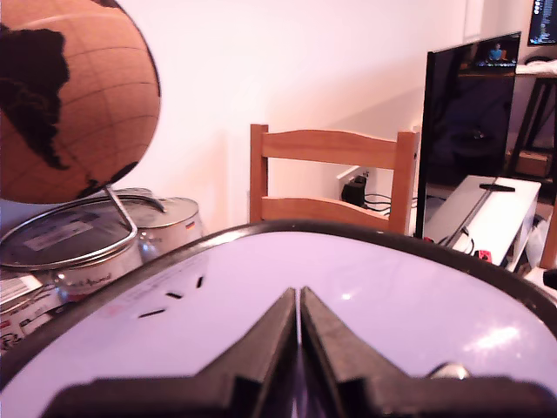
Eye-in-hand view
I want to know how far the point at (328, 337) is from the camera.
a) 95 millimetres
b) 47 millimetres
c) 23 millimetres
a) 95 millimetres
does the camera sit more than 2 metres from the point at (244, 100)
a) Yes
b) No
b) No
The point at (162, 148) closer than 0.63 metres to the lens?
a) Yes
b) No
b) No
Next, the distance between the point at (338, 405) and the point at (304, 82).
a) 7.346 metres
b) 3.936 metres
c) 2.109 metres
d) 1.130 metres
d) 1.130 metres
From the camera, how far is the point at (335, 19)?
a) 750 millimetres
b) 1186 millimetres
b) 1186 millimetres
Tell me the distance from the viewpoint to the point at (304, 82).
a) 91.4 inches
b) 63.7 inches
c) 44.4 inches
c) 44.4 inches
